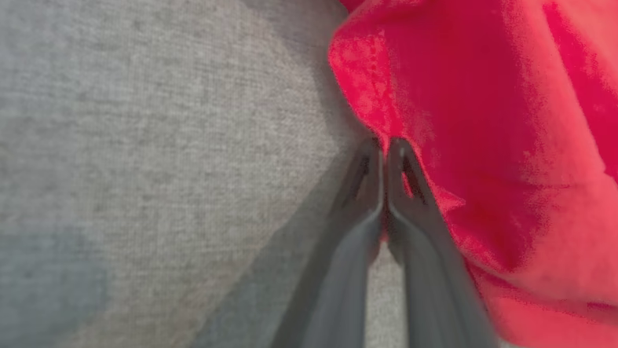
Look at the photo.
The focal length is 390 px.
Query: Judging from the image, how far is point column 608, row 189 from point column 95, row 217 in inches?
Result: 4.7
Query: i need the depth for point column 243, row 276
In inches, please.
Result: 3.5
Query: Estimate the distance between the camera and point column 95, row 217. In inches, please.
Result: 3.1
